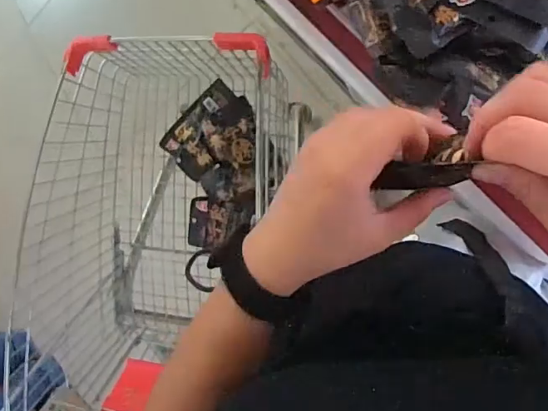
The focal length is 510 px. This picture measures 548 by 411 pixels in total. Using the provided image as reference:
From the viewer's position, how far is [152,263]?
1.017 metres

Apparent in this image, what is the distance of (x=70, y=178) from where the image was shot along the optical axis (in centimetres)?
83.7

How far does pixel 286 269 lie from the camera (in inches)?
10.90

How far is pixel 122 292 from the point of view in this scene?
1046mm

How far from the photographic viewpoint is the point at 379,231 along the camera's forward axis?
270 millimetres

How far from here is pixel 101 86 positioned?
34.53 inches

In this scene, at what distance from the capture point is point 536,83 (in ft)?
0.608

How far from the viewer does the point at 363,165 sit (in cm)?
25.2
